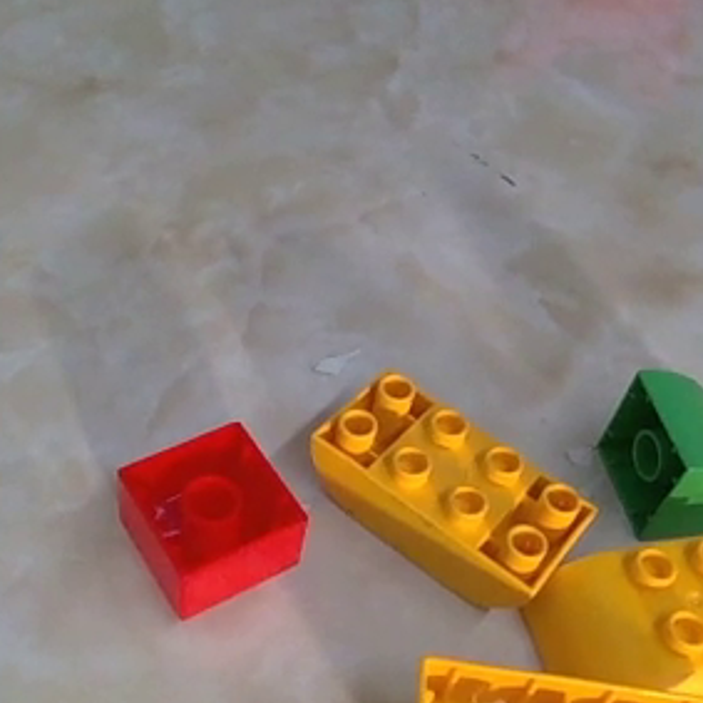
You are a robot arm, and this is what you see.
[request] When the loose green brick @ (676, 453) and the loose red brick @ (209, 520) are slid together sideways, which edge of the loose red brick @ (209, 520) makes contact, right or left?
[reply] right
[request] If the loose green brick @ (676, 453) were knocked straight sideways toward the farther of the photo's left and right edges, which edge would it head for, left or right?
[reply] left
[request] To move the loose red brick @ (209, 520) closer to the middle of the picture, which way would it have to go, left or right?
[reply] right
